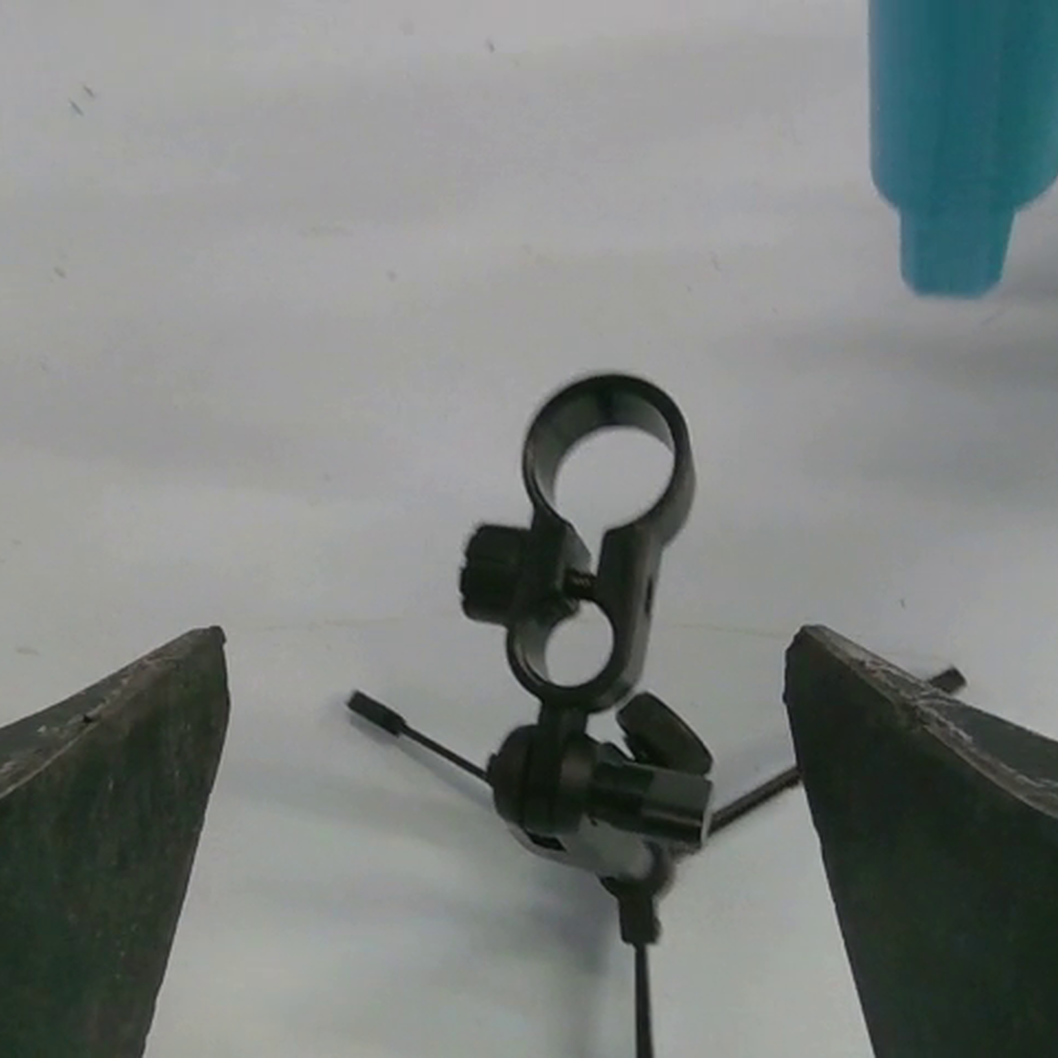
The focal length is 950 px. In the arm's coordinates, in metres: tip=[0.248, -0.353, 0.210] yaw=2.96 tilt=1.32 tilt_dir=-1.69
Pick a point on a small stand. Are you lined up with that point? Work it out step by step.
Small stand: at (602, 805)
Where the gripper would land if lowered vertically: (512, 660)
Gap right in the picture ~ 0.012 m
Gap up in the picture ~ -0.022 m
Picture right, in the arm's axes = (cos(yaw), sin(yaw)) = (cos(2.96), sin(2.96)) = (-0.984, 0.181)
Picture up, in the arm's axes = (-sin(yaw), cos(yaw)) = (-0.181, -0.984)
Move = gap right * picture right + gap up * picture up = 0.012 * (-0.984, 0.181) + (-0.022) * (-0.181, -0.984) = (-0.008, 0.024) m
Target = tip + move = (0.248, -0.353) + (-0.008, 0.024) = (0.240, -0.329) m
Distance to move = sqrt((-0.008)**2 + 0.024**2) = 0.025 m
Lined up (within 0.02 m)? 0.025 >= 0.02, so no
